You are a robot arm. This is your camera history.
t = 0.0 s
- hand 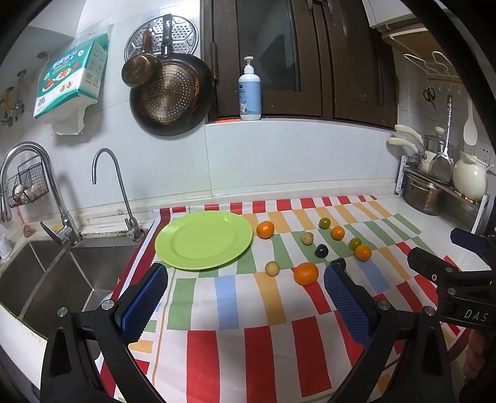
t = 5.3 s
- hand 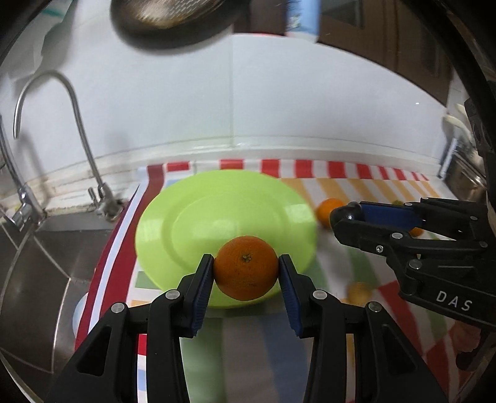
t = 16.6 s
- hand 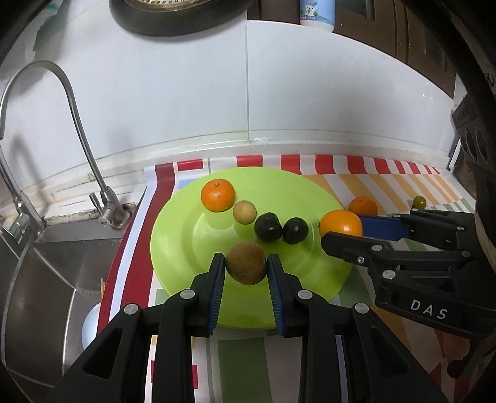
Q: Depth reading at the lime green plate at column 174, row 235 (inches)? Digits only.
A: 7.6
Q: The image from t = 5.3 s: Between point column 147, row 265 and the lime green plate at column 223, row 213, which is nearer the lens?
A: point column 147, row 265
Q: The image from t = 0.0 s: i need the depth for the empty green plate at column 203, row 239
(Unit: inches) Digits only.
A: 16.4
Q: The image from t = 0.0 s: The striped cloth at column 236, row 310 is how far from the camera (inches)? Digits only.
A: 10.1
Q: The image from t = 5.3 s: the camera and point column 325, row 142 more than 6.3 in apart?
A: yes
